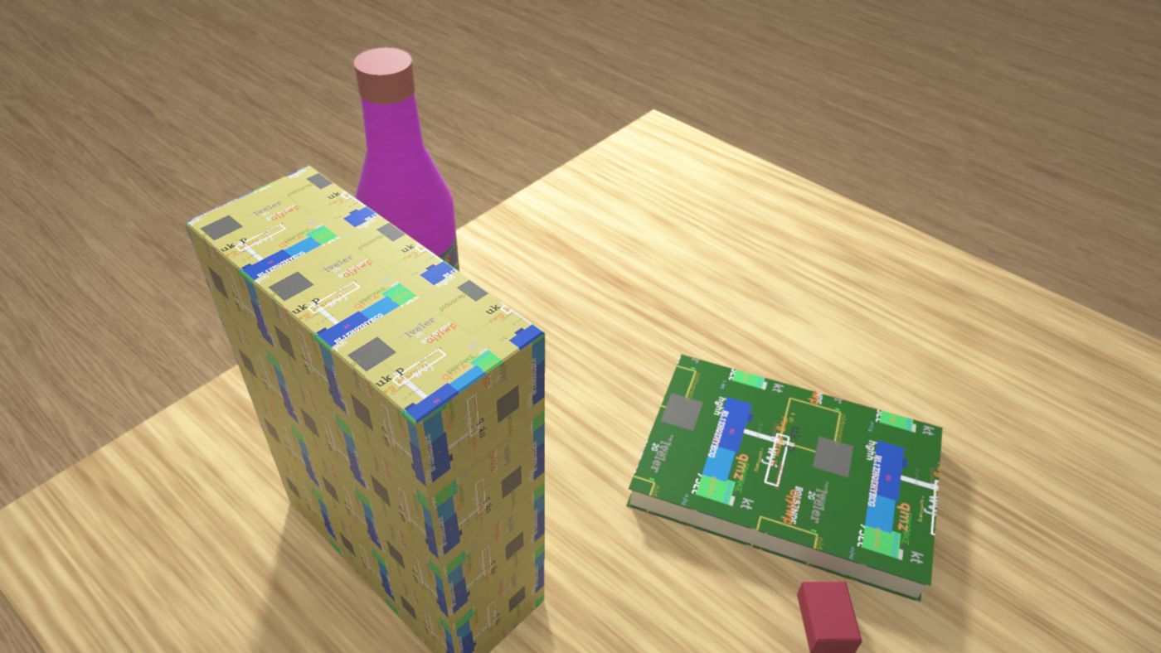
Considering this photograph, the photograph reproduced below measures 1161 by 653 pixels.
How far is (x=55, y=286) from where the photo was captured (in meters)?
1.794

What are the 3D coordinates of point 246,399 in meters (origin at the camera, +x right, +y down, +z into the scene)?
(-0.229, 0.050, 0.575)

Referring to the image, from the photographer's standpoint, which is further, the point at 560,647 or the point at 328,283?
the point at 560,647

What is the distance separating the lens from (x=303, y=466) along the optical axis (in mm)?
444

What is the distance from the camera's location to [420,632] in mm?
448

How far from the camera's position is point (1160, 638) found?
472 mm

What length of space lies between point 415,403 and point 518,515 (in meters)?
0.117

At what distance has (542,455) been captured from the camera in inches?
14.90

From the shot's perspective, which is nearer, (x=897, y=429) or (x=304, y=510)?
(x=304, y=510)

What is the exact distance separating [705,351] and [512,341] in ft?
1.061

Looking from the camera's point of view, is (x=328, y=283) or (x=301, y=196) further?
(x=301, y=196)

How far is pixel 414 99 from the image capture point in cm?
45.9

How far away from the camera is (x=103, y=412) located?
5.105ft

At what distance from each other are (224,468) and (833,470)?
385 millimetres

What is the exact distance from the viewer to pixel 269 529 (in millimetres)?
503

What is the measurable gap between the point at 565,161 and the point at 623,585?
1805mm

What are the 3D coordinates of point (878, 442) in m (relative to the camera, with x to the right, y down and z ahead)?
(0.192, 0.075, 0.541)
